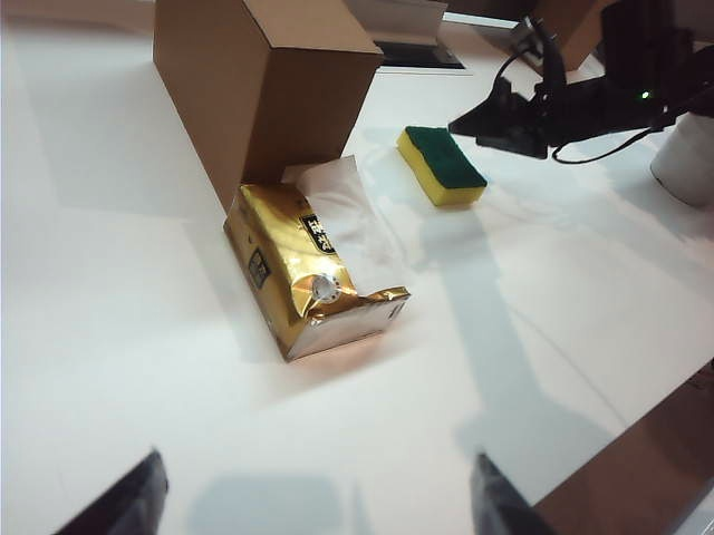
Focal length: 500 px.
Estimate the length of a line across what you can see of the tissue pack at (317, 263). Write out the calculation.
Actual span: about 14.2 cm
Edge pixels: (280, 184), (353, 340)
Span in pixels = sqrt((353 - 280)^2 + (340 - 184)^2) = 172 px
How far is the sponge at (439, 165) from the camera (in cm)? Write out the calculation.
Actual span: about 11.7 cm
Edge pixels: (409, 126), (468, 203)
Span in pixels = sqrt((468 - 409)^2 + (203 - 126)^2) = 97 px
Distance from the camera = focal length * actual span / span in pixels = 500 * 11.7 / 97 = 60.3 cm
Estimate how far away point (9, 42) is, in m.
0.48
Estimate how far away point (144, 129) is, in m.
0.48
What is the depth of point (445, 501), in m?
0.37
